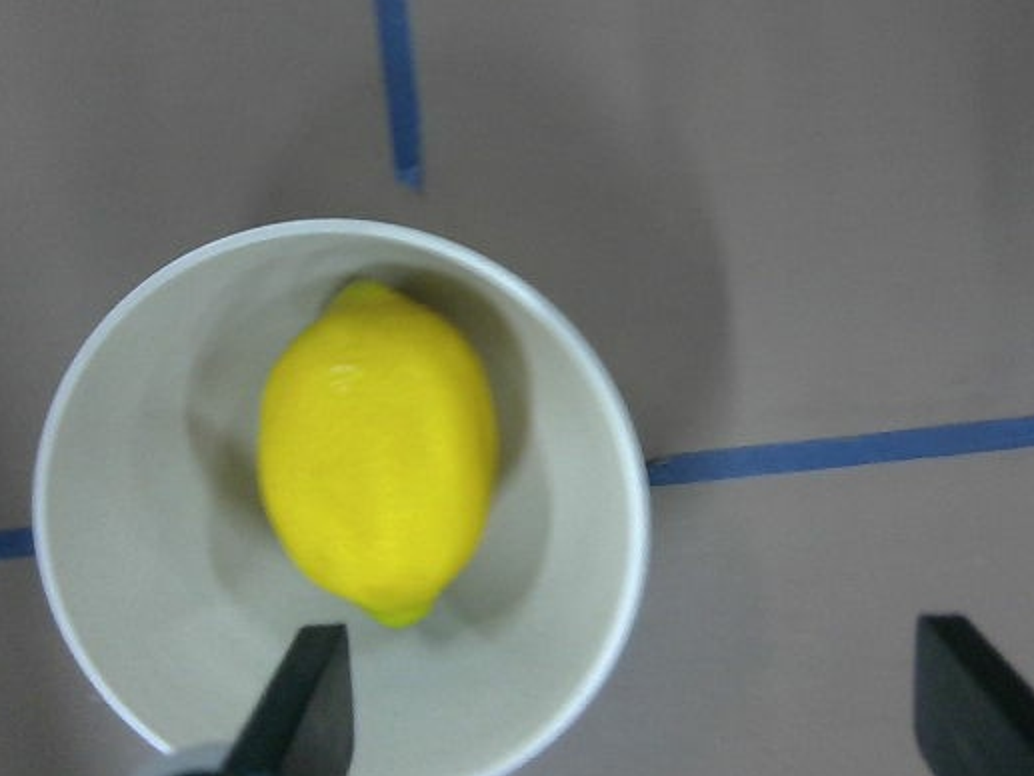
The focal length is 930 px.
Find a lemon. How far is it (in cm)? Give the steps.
Position in the image: (379, 419)
Opposite edges: (305, 575), (451, 327)
Span in the image = sqrt((451 - 305)^2 + (575 - 327)^2) = 288 px
True span ≈ 7.7 cm
Distance from the camera = focal length * true span / span in the image = 930 * 7.7 / 288 = 24.9 cm
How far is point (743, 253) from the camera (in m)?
0.282
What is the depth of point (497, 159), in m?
0.282
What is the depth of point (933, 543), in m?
0.293
